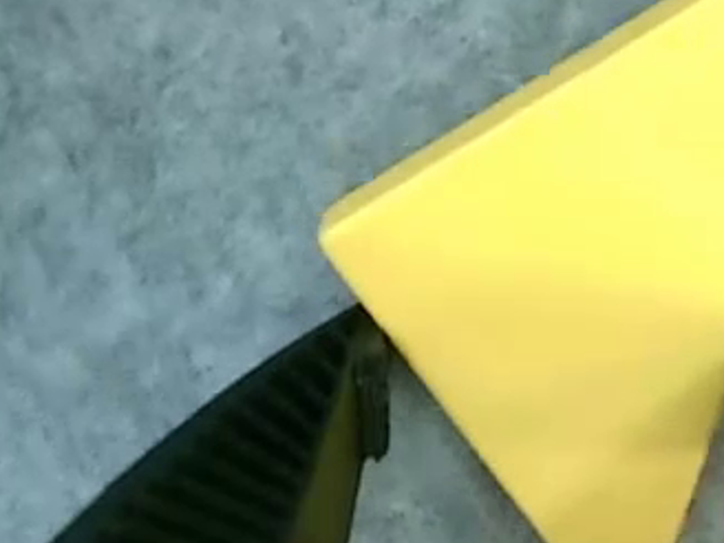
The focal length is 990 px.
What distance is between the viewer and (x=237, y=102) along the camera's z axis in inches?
4.38

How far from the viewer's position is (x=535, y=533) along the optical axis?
0.440 feet

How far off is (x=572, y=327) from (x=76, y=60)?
6.3 centimetres

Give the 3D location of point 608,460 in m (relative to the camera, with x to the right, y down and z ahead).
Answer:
(0.029, 0.023, 0.120)

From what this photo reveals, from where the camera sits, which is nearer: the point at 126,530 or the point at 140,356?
the point at 126,530

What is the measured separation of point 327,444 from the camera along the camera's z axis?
0.106m

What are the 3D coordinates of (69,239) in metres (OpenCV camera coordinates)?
(-0.035, -0.004, 0.122)

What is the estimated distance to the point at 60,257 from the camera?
12.4cm

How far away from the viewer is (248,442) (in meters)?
0.103

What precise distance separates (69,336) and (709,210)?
0.078 m

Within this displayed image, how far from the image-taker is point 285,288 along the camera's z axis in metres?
0.121

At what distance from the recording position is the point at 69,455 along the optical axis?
137mm

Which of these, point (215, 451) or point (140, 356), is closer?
point (215, 451)

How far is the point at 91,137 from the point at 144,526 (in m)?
0.046

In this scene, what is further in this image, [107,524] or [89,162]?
[89,162]

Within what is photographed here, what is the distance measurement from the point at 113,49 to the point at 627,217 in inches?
2.32

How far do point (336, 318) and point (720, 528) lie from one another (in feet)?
0.188

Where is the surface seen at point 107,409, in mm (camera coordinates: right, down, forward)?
(-32, 17, 132)

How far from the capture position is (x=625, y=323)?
111mm

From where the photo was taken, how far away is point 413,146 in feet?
0.362

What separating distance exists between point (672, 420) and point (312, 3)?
0.208 ft
